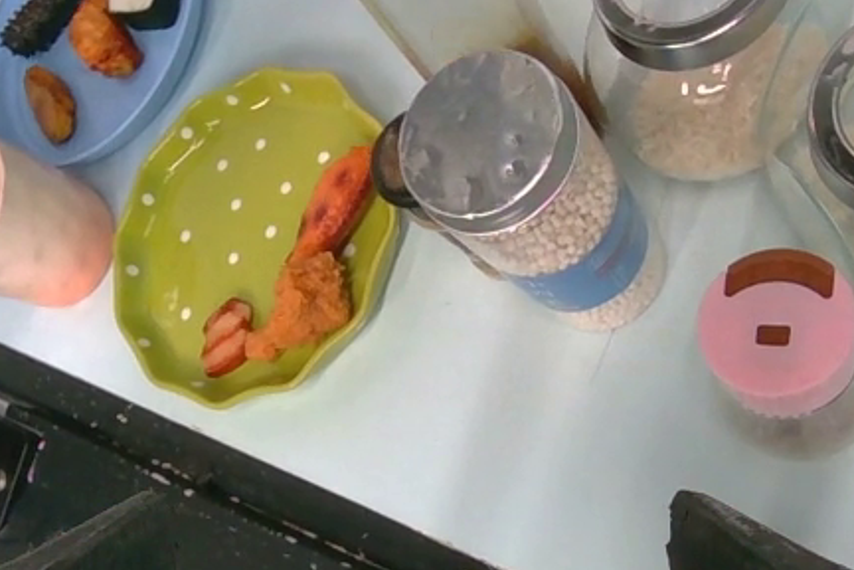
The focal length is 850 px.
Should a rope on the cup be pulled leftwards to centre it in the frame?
no
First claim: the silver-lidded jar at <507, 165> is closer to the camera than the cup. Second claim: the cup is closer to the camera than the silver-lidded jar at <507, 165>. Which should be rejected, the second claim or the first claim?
the second claim
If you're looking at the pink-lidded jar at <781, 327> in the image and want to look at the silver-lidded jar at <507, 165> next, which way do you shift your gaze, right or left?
left
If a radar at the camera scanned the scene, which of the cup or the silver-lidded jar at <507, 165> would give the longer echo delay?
the cup
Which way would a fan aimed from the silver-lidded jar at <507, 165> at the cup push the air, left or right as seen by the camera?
left
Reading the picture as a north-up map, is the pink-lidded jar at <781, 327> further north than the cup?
no
